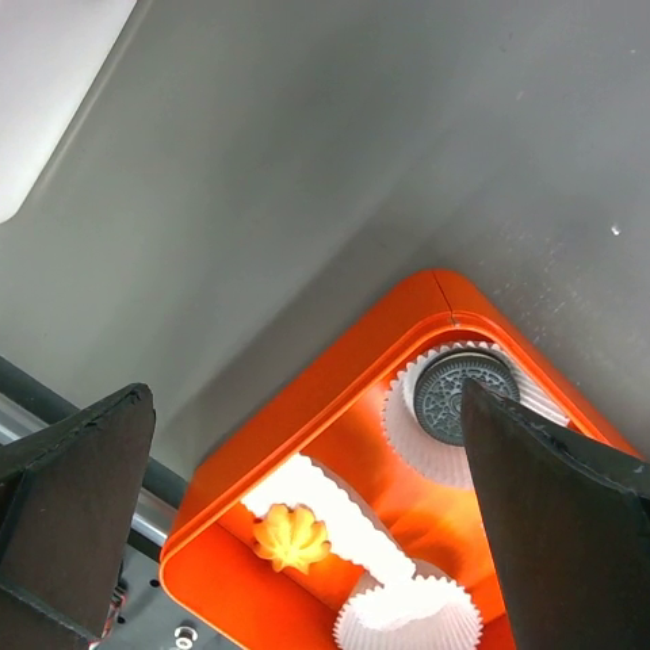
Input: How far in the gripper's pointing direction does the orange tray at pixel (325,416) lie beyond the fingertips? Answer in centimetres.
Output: 1.9 centimetres
